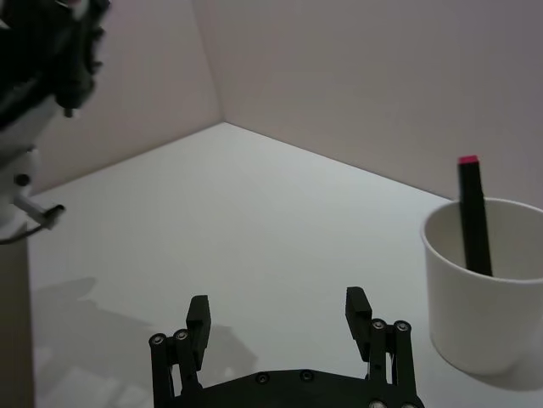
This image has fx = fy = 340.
Range to the surface at (422, 51), in meters?
Answer: About 0.393 meters.
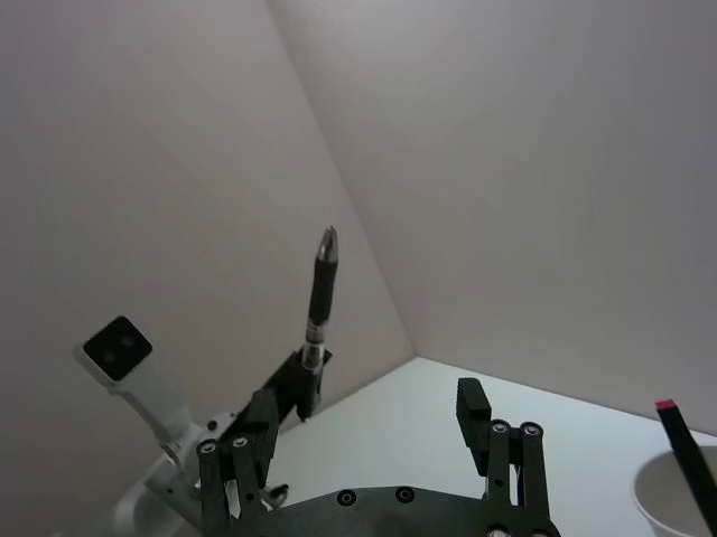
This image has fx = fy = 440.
Range to the surface at (517, 39), in meters?
Answer: About 0.461 meters.
